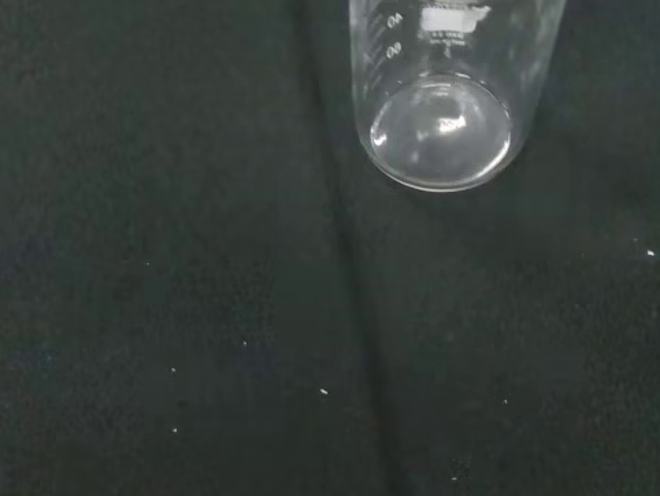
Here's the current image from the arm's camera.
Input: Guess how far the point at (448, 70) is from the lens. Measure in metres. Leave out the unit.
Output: 0.205
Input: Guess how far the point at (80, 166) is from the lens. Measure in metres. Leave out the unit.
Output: 0.253
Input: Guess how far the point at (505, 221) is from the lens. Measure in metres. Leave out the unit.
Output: 0.237
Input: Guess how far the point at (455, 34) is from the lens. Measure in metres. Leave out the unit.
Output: 0.193
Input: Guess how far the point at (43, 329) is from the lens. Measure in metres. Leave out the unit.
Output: 0.228
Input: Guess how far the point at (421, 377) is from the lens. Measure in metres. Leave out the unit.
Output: 0.216
